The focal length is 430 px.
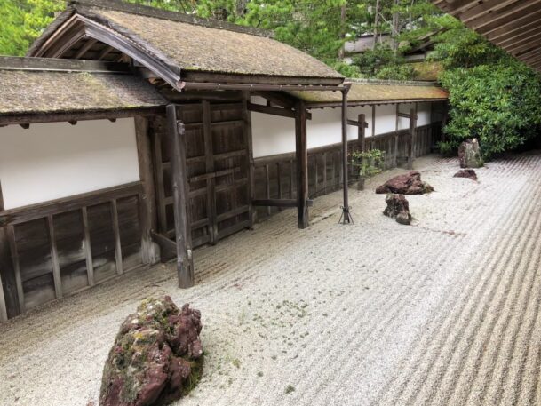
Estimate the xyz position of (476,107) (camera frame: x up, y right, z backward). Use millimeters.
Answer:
(3409, 7392, -15297)

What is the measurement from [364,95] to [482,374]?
8.80 metres

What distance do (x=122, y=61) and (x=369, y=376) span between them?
5463 mm

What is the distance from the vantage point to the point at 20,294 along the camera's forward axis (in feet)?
17.3

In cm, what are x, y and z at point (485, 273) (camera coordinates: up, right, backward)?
(-103, 316, -627)

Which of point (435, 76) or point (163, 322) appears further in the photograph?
point (435, 76)

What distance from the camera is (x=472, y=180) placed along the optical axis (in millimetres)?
12759

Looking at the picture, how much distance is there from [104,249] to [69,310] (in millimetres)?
1029

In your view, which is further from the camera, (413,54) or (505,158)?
(413,54)

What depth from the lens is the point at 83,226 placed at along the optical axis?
230 inches

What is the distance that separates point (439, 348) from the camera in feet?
14.3

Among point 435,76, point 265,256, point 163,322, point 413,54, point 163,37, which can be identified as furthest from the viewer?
point 413,54

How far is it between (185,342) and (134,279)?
2.65m

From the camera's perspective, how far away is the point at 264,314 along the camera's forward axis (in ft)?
17.1

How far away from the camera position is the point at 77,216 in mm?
5772

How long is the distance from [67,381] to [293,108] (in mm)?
5915

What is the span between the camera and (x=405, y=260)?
22.7 feet

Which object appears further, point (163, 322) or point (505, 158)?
point (505, 158)

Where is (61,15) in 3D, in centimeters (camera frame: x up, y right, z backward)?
(270, -300, -614)

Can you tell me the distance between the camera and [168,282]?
6248 mm

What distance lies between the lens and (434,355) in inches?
167

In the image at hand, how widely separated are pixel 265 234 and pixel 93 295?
357 centimetres

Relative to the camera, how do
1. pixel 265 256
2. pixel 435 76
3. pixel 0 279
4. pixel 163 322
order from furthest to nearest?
pixel 435 76, pixel 265 256, pixel 0 279, pixel 163 322
